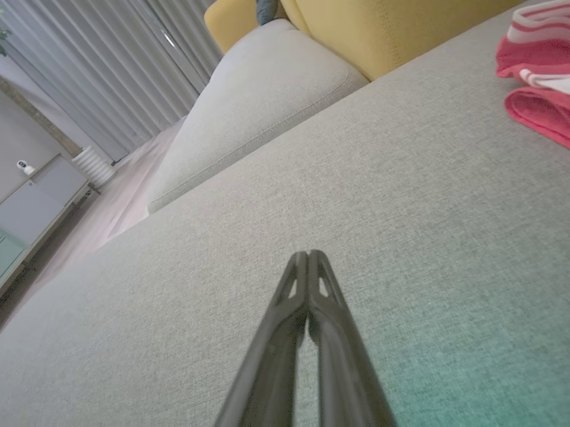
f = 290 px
Comparing point (475, 291) and point (212, 338), the smaller distance from the camera belongs to point (475, 291).
Point (404, 313) lies at roughly 13.2 cm from the camera.
Depth-wise, of point (446, 283) and point (40, 134), the nearer is point (446, 283).
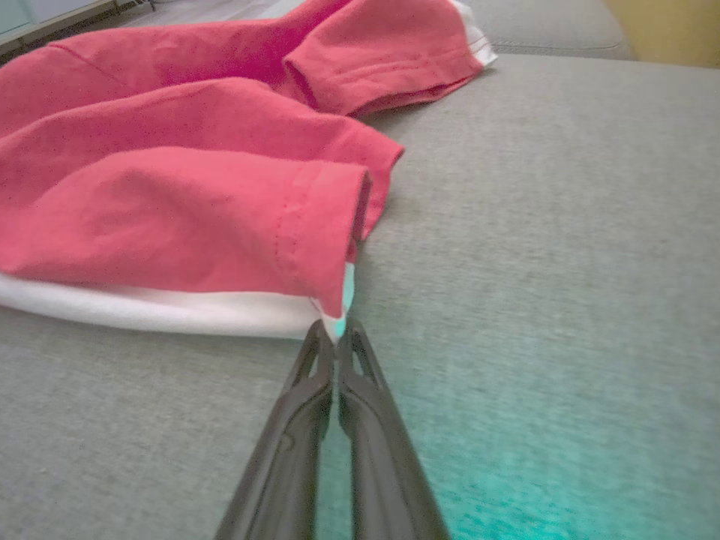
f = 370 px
Comparing point (81, 187) and point (676, 397), the smaller distance from the camera belongs to point (676, 397).
Point (154, 172) lies at roughly 11.5 cm from the camera.
Depth-wise, of point (451, 155) and point (156, 389), the nearer is point (156, 389).
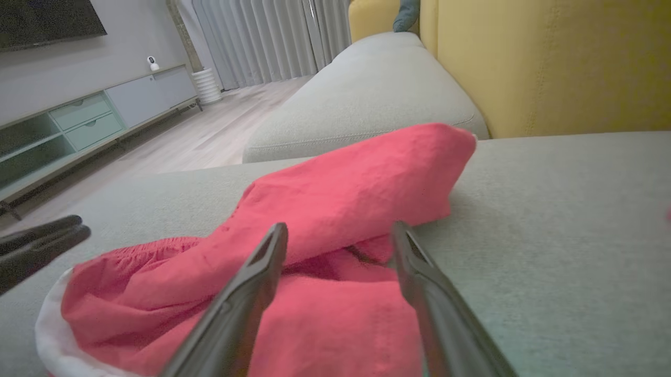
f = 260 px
Comparing point (74, 230) and point (378, 162), the smaller distance from the camera belongs to point (378, 162).
Point (613, 301) lies at roughly 13.5 cm from the camera.
Depth-wise, of point (135, 47) and point (124, 99), the nearer is point (124, 99).
